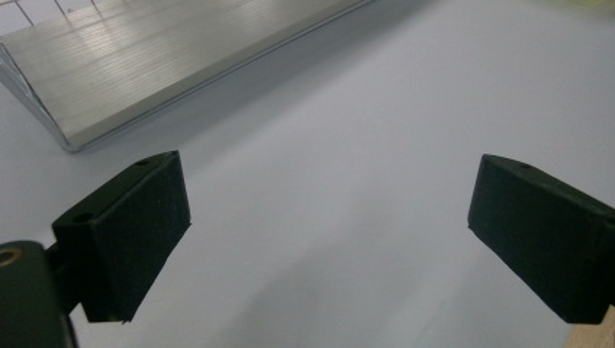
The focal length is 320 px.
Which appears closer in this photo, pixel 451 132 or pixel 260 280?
pixel 260 280

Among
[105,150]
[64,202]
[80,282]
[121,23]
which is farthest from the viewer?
[121,23]

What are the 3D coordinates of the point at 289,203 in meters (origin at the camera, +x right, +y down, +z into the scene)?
(-0.010, 0.016, 0.176)

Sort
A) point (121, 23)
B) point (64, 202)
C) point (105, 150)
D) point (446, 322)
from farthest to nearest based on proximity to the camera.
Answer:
point (121, 23)
point (105, 150)
point (64, 202)
point (446, 322)

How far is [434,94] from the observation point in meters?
0.23

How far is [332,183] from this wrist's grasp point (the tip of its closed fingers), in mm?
73

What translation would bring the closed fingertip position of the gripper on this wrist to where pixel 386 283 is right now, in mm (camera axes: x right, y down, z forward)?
(28, 50, 38)

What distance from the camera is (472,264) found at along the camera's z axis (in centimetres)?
15.5

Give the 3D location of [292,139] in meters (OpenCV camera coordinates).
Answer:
(-0.010, -0.022, 0.205)

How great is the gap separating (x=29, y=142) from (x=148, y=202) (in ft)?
0.62

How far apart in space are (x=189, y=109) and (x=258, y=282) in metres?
0.13

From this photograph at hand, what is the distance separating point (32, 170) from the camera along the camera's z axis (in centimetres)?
18.8

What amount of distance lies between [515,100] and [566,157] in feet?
0.18

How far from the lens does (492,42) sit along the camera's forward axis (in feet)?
0.90

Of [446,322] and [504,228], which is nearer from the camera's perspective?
[504,228]

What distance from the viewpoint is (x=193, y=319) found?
139 mm

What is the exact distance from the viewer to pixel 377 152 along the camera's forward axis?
0.20 meters

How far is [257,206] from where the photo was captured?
0.571 feet

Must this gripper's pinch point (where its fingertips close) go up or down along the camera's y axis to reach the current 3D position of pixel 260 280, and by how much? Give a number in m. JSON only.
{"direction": "down", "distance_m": 0.049}

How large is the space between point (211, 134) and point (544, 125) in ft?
0.74

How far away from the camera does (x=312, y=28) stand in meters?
0.28

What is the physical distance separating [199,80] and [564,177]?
246 millimetres

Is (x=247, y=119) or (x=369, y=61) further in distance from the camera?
(x=369, y=61)

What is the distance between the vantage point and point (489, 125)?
214 millimetres

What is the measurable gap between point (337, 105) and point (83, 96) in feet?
0.56

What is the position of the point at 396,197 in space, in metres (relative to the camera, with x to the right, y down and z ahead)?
(0.050, 0.013, 0.179)

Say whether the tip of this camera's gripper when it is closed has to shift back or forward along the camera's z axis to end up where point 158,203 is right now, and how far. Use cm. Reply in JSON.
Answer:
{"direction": "back", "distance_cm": 3.2}
